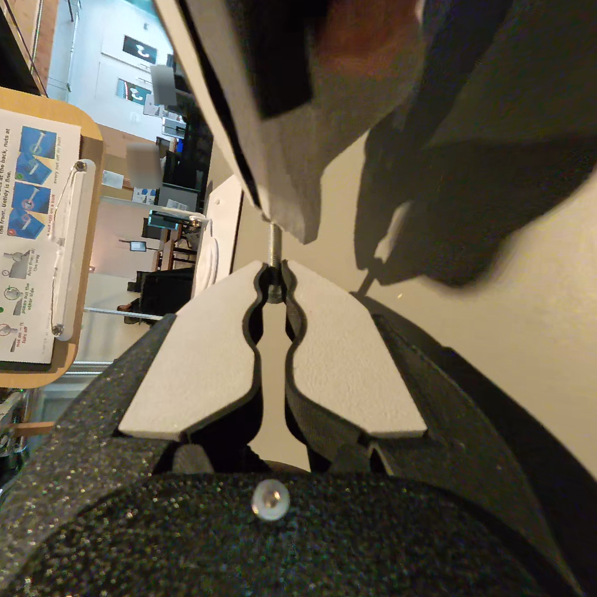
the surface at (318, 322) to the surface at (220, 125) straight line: 77 millimeters
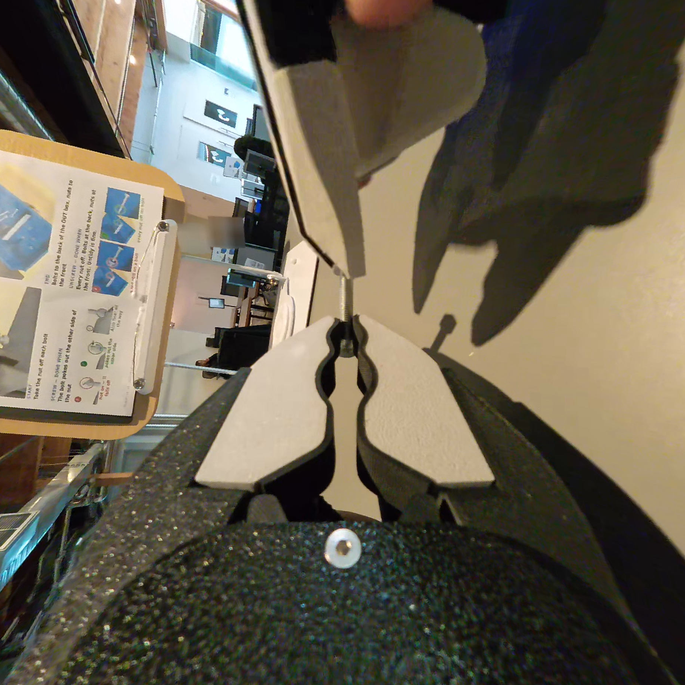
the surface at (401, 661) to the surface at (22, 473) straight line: 6542 millimeters
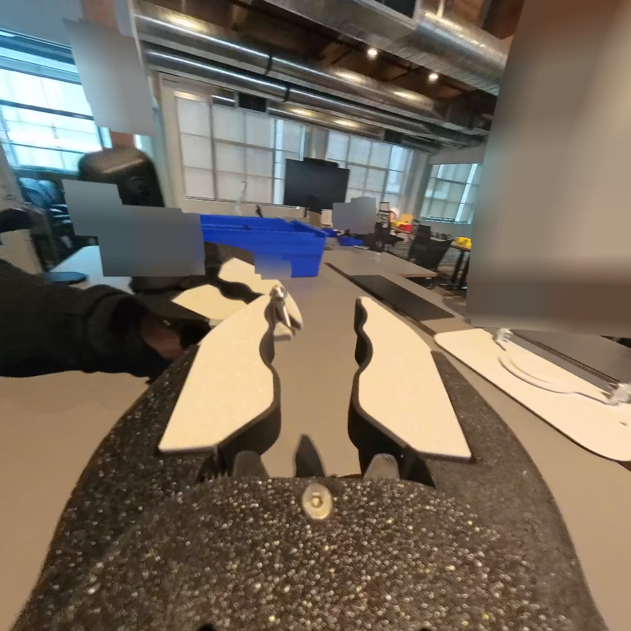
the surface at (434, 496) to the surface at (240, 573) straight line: 35 millimeters
